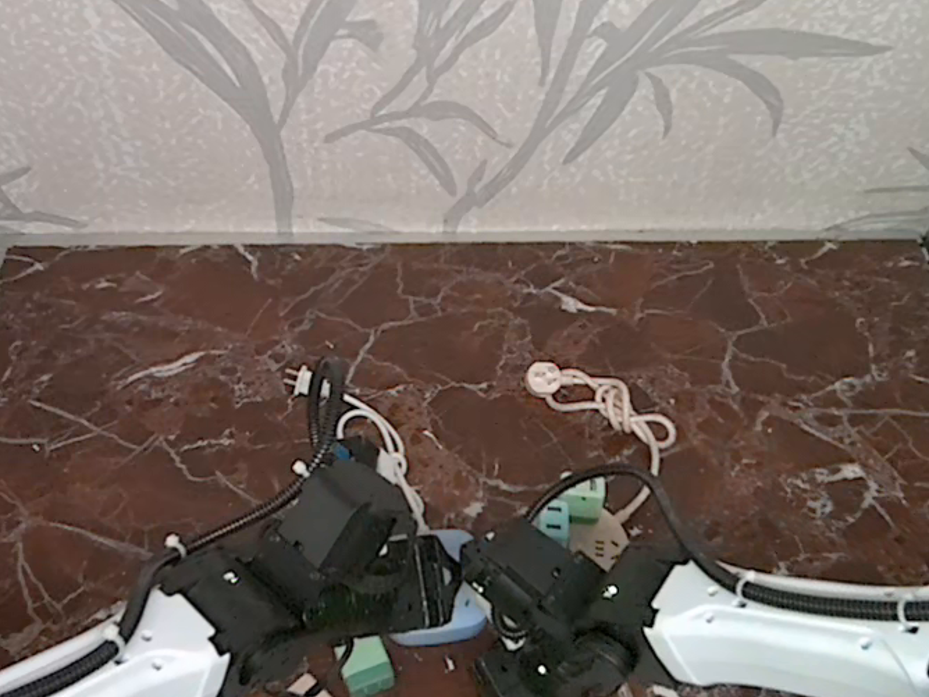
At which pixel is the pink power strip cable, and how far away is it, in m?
(568, 391), 1.094 m
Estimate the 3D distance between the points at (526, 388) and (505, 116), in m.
0.31
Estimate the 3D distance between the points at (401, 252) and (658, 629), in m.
0.71
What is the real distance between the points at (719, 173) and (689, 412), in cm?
31.7
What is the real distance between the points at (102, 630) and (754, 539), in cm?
66.7
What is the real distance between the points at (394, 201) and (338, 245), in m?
0.09
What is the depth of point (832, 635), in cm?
52.5
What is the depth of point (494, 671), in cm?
77.9
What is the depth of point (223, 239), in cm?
126.2
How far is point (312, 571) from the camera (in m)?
0.63
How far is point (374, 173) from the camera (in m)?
1.21
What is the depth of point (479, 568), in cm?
71.4
